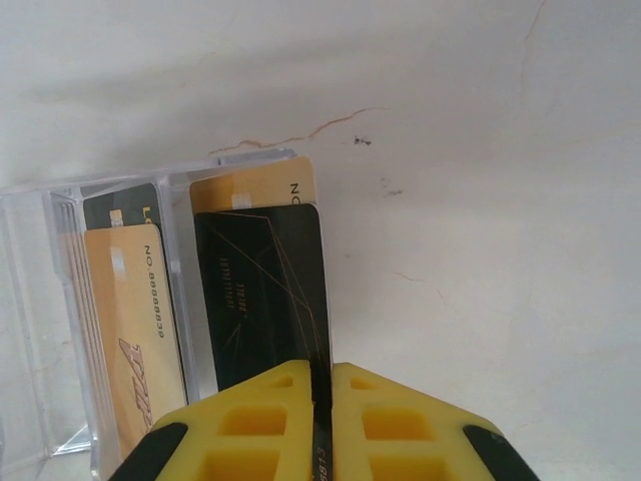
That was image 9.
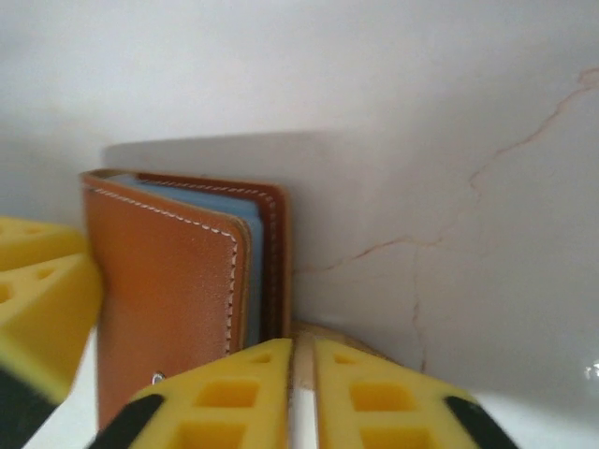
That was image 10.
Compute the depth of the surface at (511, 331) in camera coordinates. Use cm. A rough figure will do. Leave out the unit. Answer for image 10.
9
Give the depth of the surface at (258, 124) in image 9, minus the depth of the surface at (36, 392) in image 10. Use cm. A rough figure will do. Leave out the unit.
5
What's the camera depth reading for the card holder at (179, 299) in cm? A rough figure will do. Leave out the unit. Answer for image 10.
9
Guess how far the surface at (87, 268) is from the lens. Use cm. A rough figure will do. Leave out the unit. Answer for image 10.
11
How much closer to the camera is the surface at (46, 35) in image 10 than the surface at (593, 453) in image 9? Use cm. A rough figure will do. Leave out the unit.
4
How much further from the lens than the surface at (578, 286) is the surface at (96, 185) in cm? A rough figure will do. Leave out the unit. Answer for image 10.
3
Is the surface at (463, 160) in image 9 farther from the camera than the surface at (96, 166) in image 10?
yes
